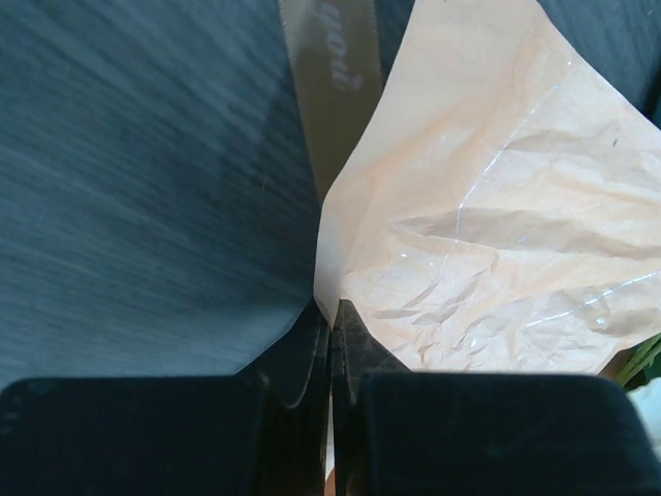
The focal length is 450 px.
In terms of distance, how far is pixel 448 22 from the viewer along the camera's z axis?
12.7cm

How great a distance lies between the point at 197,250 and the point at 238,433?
97mm

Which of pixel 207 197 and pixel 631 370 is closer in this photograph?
pixel 207 197

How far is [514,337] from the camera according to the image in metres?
0.199

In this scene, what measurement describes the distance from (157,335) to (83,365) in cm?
2.1

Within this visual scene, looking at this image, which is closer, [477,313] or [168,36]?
[168,36]

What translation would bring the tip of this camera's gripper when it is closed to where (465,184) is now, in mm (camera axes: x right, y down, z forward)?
(47, -40, 2)

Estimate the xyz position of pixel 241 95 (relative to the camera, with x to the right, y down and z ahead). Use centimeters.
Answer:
(-2.2, -3.8, 11.1)

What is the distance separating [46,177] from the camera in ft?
0.324

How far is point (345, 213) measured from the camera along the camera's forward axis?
0.137 meters

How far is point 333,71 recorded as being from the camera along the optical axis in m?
0.119

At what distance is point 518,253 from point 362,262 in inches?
2.73

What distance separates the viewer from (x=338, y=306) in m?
0.130

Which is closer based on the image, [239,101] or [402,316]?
[239,101]

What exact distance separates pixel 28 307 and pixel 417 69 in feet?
0.400

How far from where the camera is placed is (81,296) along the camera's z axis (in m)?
0.115

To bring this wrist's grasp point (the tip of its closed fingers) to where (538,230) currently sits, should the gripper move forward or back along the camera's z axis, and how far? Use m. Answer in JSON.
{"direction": "forward", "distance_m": 0.023}

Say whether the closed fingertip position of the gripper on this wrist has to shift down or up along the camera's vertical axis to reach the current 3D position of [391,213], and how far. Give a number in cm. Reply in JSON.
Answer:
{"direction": "up", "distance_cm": 3.0}

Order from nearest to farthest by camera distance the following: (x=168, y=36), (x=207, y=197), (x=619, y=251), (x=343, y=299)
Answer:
(x=168, y=36), (x=207, y=197), (x=343, y=299), (x=619, y=251)

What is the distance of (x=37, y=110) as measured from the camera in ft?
0.303

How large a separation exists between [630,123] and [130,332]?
0.622ft

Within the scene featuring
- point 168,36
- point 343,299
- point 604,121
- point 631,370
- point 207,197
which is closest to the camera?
point 168,36

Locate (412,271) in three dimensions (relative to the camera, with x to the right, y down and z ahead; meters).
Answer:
(0.029, 0.008, 0.157)

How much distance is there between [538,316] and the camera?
0.651ft

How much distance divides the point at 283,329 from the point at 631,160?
0.492 feet

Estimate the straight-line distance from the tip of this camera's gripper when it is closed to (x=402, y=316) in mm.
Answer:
32

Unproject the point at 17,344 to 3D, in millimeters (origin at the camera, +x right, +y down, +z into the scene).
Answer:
(-80, 25, 113)
